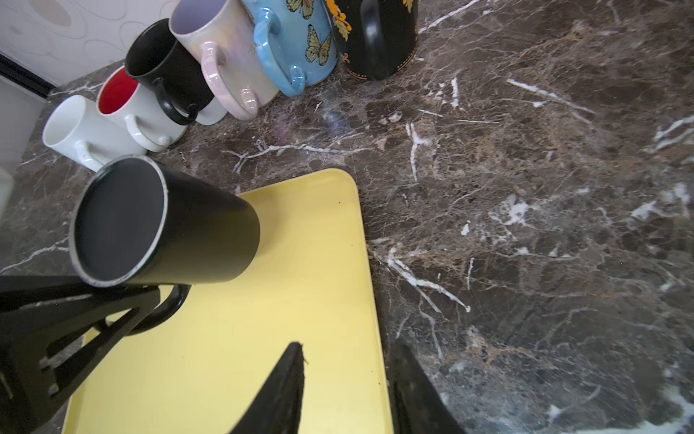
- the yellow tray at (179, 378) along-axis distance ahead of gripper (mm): 104
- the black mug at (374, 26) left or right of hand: right
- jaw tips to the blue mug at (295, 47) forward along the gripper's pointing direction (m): 0.278
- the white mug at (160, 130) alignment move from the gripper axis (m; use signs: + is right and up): (-0.276, 0.030)
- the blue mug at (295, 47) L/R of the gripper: left
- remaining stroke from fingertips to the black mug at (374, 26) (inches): 7.9
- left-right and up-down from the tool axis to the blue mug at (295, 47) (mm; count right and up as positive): (-57, 124)
